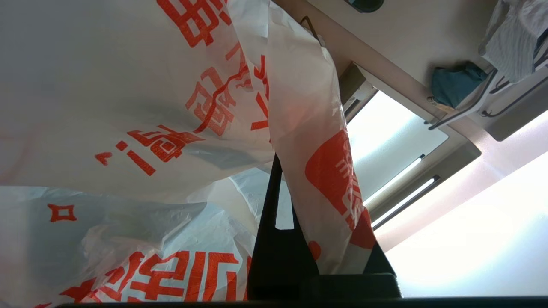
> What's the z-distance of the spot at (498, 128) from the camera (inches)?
44.1in
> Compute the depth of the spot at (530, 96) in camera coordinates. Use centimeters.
102.6cm
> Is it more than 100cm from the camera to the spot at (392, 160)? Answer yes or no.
yes
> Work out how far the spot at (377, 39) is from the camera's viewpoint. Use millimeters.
1020mm
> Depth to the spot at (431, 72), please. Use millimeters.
1049mm
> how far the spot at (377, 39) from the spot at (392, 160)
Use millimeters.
643mm
